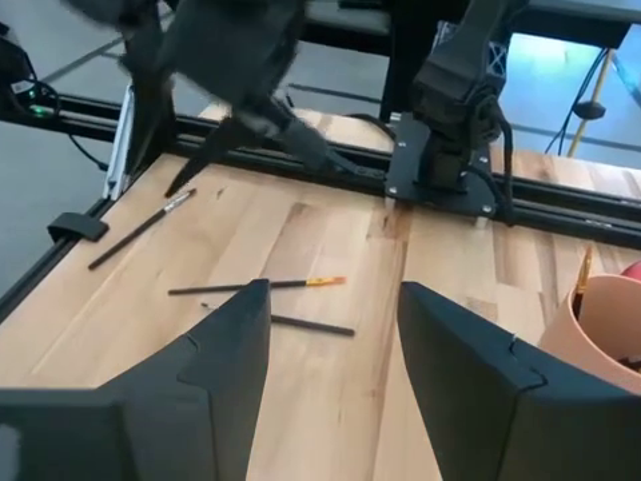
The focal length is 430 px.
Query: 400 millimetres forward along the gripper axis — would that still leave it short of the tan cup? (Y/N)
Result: N
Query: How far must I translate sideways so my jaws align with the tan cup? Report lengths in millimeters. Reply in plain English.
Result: Roughly 202 millimetres right for the tan cup.
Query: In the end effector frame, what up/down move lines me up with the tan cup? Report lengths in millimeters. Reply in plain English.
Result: 90 millimetres down in the tool frame.
